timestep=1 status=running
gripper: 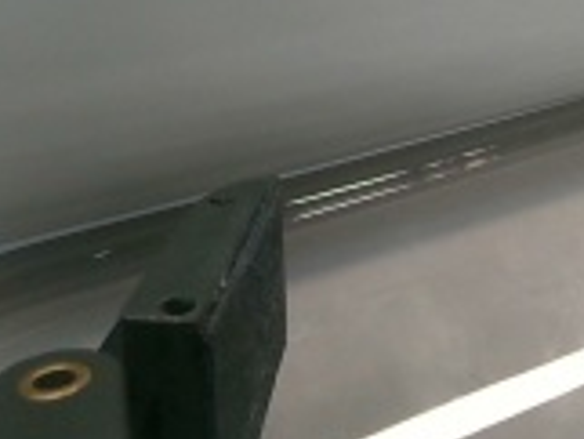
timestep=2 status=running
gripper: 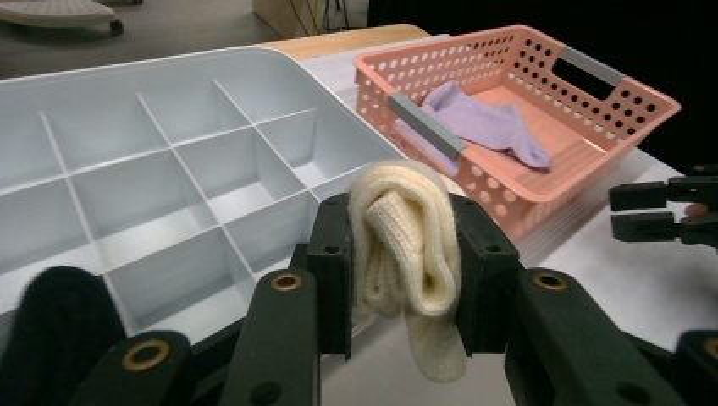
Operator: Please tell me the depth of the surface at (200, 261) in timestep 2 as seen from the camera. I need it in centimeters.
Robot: 22.5
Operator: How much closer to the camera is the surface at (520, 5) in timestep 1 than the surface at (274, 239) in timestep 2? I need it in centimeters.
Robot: 11.6
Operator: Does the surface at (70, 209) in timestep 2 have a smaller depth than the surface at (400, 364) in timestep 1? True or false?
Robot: false
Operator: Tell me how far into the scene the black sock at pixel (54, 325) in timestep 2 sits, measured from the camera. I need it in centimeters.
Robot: 15.0
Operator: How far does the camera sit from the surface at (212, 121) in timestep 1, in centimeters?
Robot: 13.9
